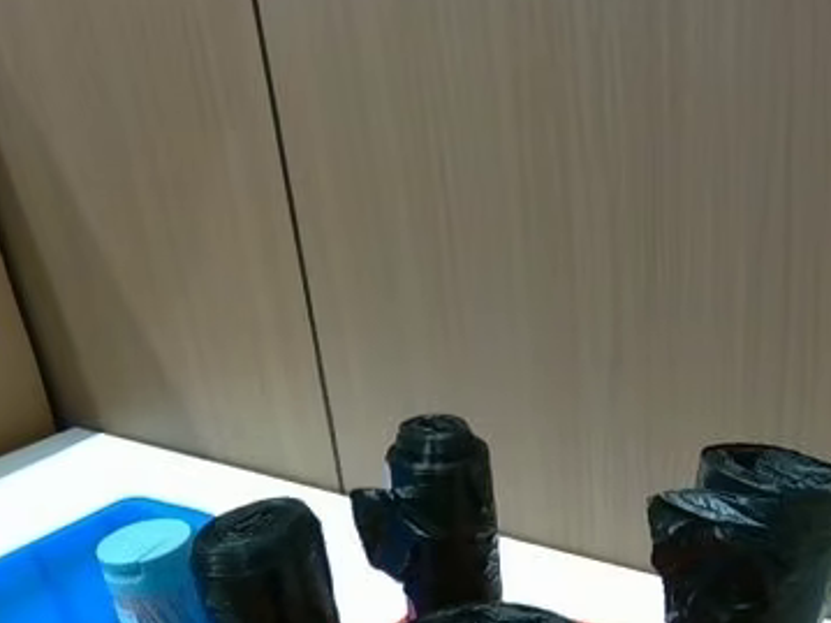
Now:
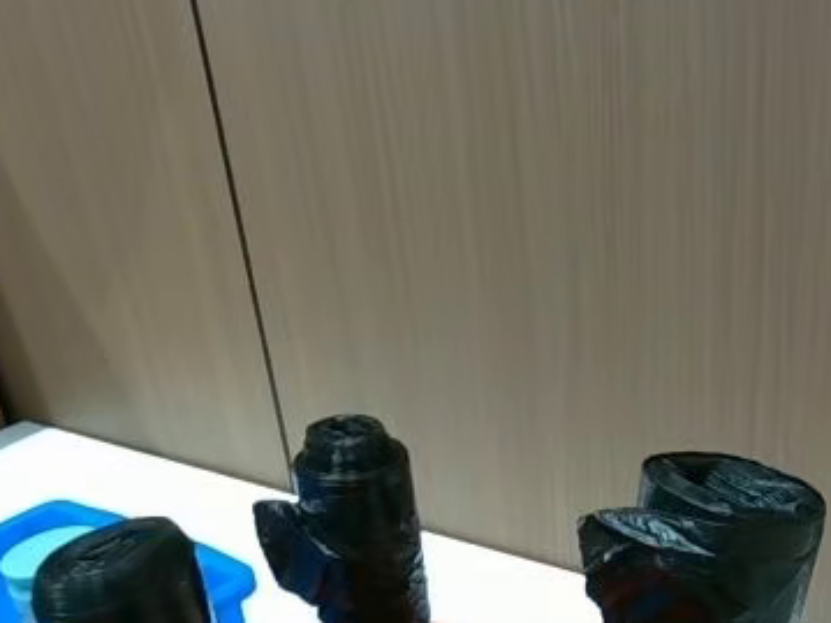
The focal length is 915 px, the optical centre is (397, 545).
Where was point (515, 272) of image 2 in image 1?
[560, 287]
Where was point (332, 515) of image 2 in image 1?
[422, 500]
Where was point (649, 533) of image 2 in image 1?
[709, 509]
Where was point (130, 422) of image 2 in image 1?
[182, 427]
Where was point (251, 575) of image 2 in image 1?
hidden
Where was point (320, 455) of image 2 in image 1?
[413, 447]
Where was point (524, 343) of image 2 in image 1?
[568, 352]
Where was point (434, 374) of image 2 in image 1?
[481, 380]
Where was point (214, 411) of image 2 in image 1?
[266, 415]
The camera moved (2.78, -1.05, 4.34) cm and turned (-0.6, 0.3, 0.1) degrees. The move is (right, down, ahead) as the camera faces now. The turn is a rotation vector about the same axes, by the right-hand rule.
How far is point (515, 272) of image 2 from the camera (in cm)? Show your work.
Match in image 1: (560, 287)
Lens distortion: small
Without the rotation = (560, 287) rotated by (0.6, -0.3, -0.1) degrees = (555, 277)
Disparity in x = 555 - 515 = 40 px
Pixels from centre = 555 - 397 = 158 px
Depth = (focal length · move right - pixels from centre · move ahead) / disparity = (915 · 2.78 - 158 · 4.34) / 40 = (2543.7 - 685.72) / 40 = 1857.98 / 40 = 46.4 cm
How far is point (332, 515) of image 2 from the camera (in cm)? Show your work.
Match in image 1: (422, 500)
Lens distortion: small
Without the rotation = (422, 500) rotated by (0.6, -0.3, -0.1) degrees = (417, 490)
Disparity in x = 417 - 332 = 85 px
Pixels from centre = 417 - 397 = 20 px
Depth = (focal length · move right - pixels from centre · move ahead) / disparity = (915 · 2.78 - 20 · 4.34) / 85 = (2543.7 - 86.8) / 85 = 2456.9 / 85 = 28.9 cm
